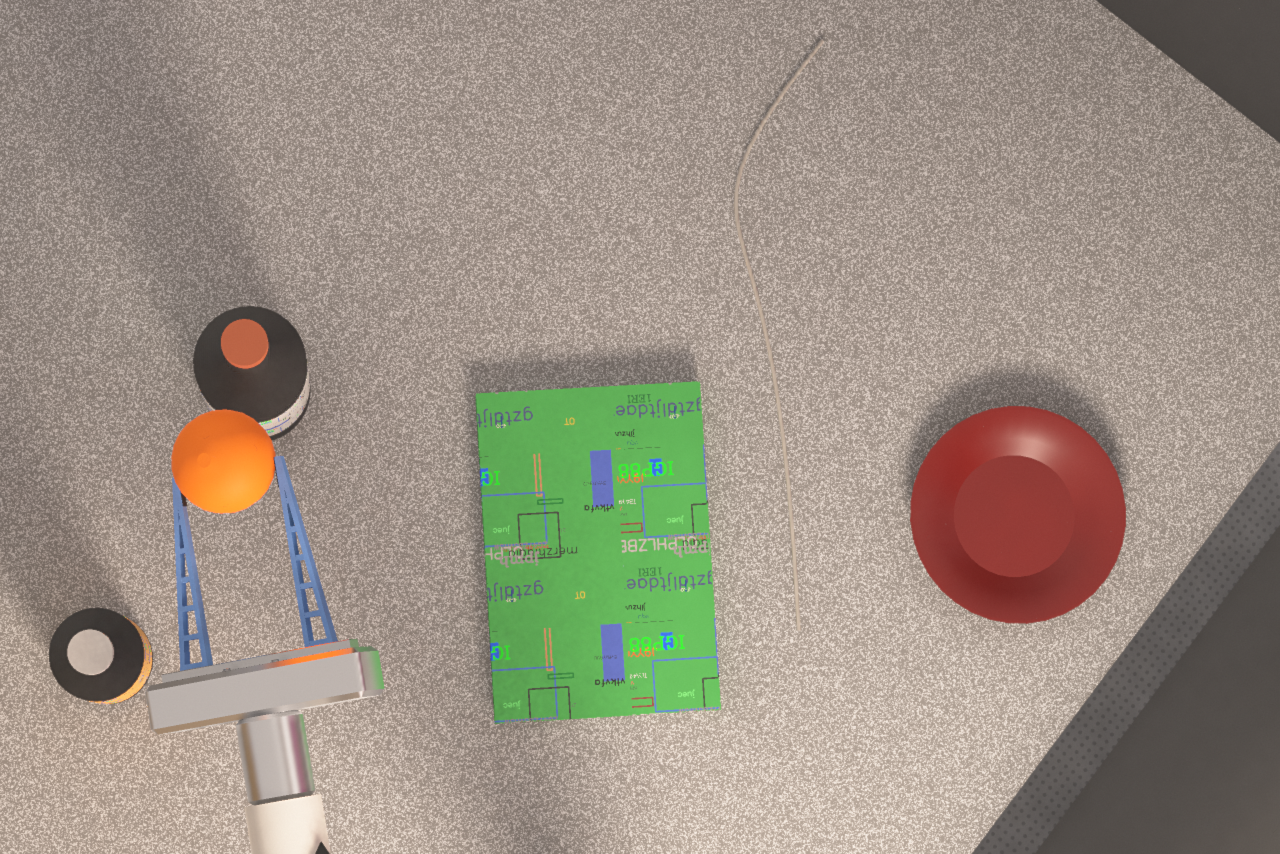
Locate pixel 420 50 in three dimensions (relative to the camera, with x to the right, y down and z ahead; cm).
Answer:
(-16.1, -27.6, 264.2)

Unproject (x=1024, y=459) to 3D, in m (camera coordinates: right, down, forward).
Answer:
(0.282, 0.024, 2.644)

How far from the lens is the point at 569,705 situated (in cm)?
258.8

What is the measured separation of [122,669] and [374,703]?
0.222 m

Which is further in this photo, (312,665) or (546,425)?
(546,425)

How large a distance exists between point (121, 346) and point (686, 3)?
48.4 cm

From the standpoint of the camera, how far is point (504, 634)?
8.495ft

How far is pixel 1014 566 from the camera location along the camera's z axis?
263.6cm

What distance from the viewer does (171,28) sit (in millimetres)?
2629

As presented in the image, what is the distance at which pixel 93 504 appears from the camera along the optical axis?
2593mm

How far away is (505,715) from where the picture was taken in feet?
8.477

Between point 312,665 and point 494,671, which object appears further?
point 494,671

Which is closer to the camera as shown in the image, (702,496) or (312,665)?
(312,665)

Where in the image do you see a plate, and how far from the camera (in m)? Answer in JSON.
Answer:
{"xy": [1018, 514], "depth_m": 2.640}

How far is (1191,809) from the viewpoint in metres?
2.808

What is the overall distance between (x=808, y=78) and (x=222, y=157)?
434 millimetres

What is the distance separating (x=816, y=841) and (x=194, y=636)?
0.528m

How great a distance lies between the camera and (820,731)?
2618 mm
